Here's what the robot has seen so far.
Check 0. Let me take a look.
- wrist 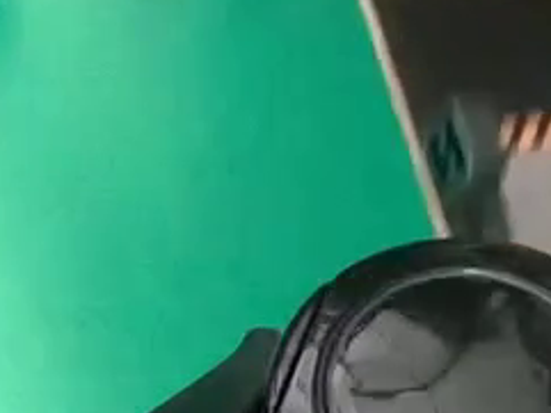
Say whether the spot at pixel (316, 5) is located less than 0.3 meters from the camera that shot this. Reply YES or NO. NO.
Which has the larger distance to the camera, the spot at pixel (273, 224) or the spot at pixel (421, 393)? The spot at pixel (273, 224).
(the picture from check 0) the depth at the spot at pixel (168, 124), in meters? About 0.448 meters.
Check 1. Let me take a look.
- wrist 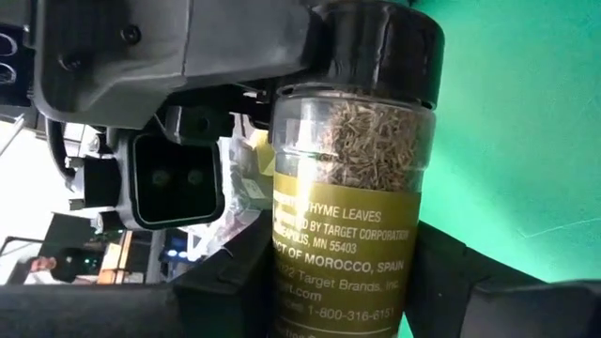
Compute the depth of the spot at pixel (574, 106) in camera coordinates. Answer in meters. About 0.270 meters.
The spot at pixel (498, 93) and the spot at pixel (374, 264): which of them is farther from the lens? The spot at pixel (498, 93).
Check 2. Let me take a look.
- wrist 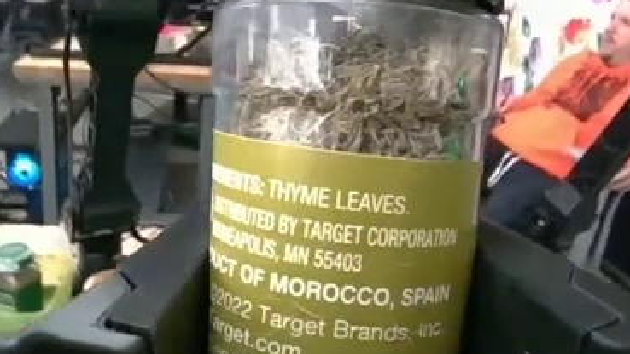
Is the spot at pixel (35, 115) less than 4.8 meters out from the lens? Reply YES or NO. YES.
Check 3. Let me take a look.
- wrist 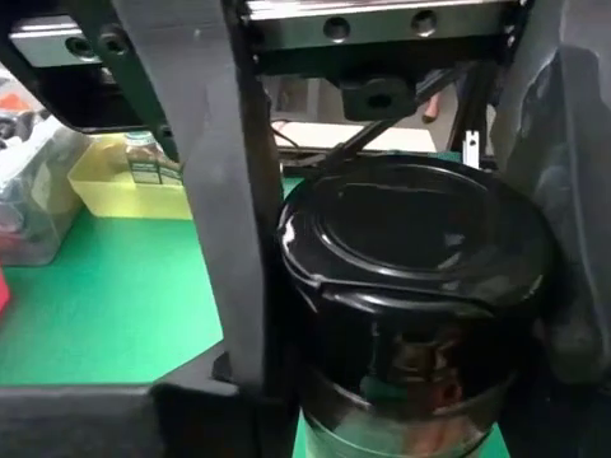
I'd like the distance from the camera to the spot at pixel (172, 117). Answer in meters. About 0.072 meters.
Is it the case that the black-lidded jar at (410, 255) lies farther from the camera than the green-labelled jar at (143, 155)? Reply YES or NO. NO.
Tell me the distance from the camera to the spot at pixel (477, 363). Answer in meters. About 0.063 meters.
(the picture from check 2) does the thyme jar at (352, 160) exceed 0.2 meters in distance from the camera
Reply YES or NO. NO.
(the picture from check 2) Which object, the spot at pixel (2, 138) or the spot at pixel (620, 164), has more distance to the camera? The spot at pixel (2, 138).
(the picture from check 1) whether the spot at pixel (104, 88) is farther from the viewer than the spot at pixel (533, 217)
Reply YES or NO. NO.
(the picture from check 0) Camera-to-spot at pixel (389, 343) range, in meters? About 0.083 meters.
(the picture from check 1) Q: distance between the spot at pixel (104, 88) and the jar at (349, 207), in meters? About 0.082 meters.
